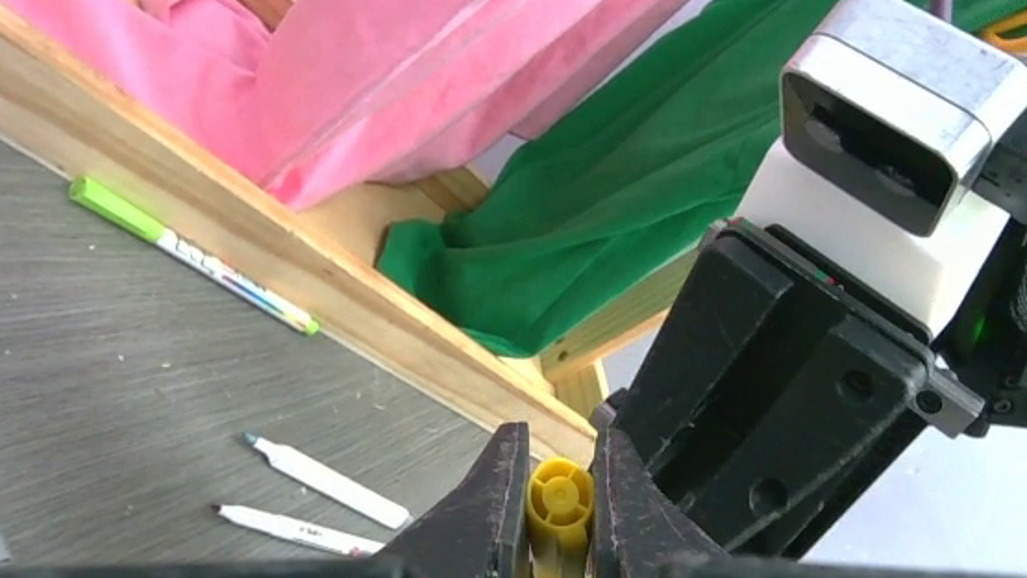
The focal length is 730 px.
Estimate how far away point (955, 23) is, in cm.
36.5
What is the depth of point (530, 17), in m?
0.404
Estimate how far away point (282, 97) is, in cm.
38.9
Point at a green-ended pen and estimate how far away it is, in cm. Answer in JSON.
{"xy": [89, 191], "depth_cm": 33.7}
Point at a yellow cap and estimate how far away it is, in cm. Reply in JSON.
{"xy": [561, 486], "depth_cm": 12.0}
